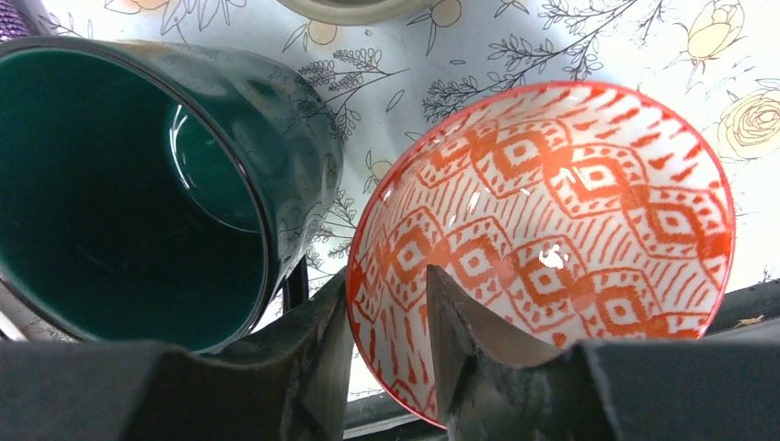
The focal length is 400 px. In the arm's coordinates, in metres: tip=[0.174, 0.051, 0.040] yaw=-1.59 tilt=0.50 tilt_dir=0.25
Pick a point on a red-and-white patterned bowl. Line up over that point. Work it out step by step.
Red-and-white patterned bowl: at (556, 195)
Going straight down, the gripper lands at: (391, 273)
Gap right in the image ≈ 0.059 m
Gap up in the image ≈ 0.027 m
Image right, in the arm's axes = (cos(yaw), sin(yaw)) = (cos(-1.59), sin(-1.59)) = (-0.019, -1.000)
Image up, in the arm's axes = (-sin(yaw), cos(yaw)) = (1.000, -0.019)
Move = gap right * image right + gap up * image up = 0.059 * (-0.019, -1.000) + 0.027 * (1.000, -0.019) = (0.026, -0.060) m
Goal = tip + move = (0.174, 0.051) + (0.026, -0.060) = (0.200, -0.009) m
Length of the move = sqrt(0.026^2 + (-0.060)^2) = 0.065 m
Lined up already (within 0.02 m)? 0.065 >= 0.02, so no
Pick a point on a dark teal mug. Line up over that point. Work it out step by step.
Dark teal mug: at (171, 158)
Going straight down, the gripper lands at: (391, 273)
Gap right in the image ≈ -0.101 m
Gap up in the image ≈ 0.035 m
Image right, in the arm's axes = (cos(yaw), sin(yaw)) = (cos(-1.59), sin(-1.59)) = (-0.019, -1.000)
Image up, in the arm's axes = (-sin(yaw), cos(yaw)) = (1.000, -0.019)
Move = gap right * image right + gap up * image up = -0.101 * (-0.019, -1.000) + 0.035 * (1.000, -0.019) = (0.037, 0.100) m
Goal = tip + move = (0.174, 0.051) + (0.037, 0.100) = (0.211, 0.151) m
Length of the move = sqrt(0.037^2 + 0.100^2) = 0.107 m
Lined up already (within 0.02 m)? 0.107 >= 0.02, so no
